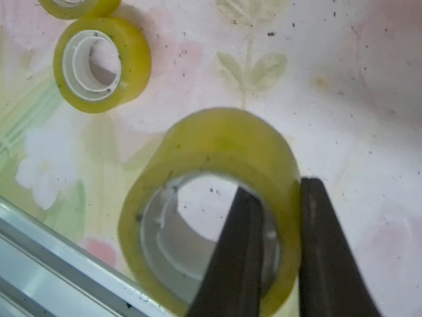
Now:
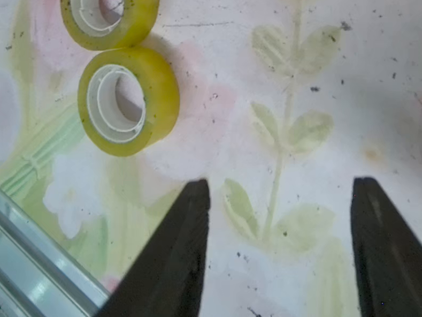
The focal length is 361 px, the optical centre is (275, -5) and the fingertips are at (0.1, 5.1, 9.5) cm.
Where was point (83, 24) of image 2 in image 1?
out of view
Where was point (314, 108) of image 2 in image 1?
[271, 51]
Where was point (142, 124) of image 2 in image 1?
[116, 82]
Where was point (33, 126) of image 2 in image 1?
[4, 107]
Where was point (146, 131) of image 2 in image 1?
[121, 88]
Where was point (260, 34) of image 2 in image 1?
out of view
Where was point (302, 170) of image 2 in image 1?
[264, 105]
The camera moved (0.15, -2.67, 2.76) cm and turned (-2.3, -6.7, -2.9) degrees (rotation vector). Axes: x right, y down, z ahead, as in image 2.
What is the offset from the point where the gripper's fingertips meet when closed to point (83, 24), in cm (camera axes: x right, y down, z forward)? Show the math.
In image 1: out of view, so can't triangulate
Depth ≈ 18.5 cm
Right of the camera = (x - centre x) · depth / focal length = (83 - 275) · 18.5 / 361 = -9.8 cm
Down from the camera = (y - centre y) · depth / focal length = (24 - (-5)) · 18.5 / 361 = 1.5 cm
From the fingertips = (right, down, depth) - fingertips = (-9.8, 1.5, 18.5) - (0.1, 5.1, 9.5) = (-9.9, -3.6, 9.0) cm
Between the fingers? no
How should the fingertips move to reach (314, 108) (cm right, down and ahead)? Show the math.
In image 1: (271, 51)
Lens distortion: small
Without the rotation = (271, 51) rotated by (2.3, 6.7, 2.9) degrees = (311, 37)
Disparity in y = 37 - 108 = -71 px
Pixels from centre = 37 - (-5) = 42 px
Depth = (focal length · move down - pixels from centre · move ahead) / disparity = (361 · (-2.67) - 42 · 2.76) / (-71) = (-963.87 - 115.92) / (-71) = -1079.79 / (-71) = 15.2 cm
Right of the camera ≈ 1.7 cm
Down from the camera ≈ 4.5 cm
From the fingertips = (right, down, depth) - fingertips = (1.7, 4.5, 15.2) - (0.1, 5.1, 9.5) = (1.6, -0.6, 5.7) cm
Between the fingers? no
